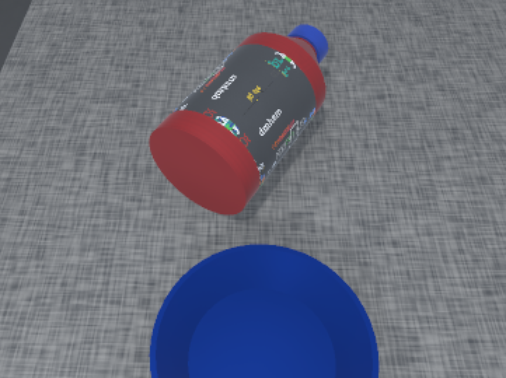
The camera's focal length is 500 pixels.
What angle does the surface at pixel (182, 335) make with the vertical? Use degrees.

35

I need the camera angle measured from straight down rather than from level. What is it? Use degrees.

35

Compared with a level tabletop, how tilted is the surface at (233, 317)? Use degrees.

0

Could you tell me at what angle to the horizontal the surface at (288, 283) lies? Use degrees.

55

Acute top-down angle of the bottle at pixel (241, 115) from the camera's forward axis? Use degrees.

30

